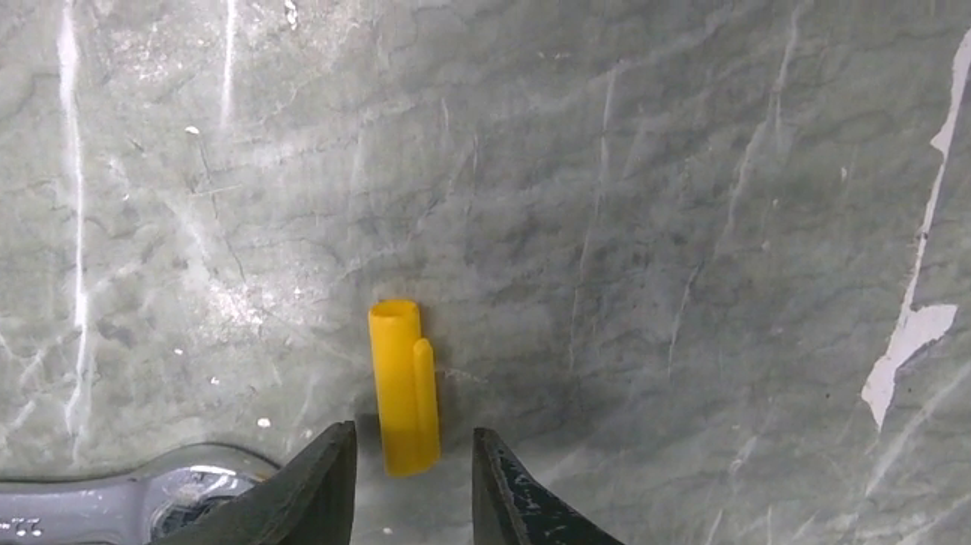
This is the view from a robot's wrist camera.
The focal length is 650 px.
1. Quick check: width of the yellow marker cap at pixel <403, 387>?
1.3 cm
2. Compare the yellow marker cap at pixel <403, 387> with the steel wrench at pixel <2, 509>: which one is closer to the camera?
The yellow marker cap
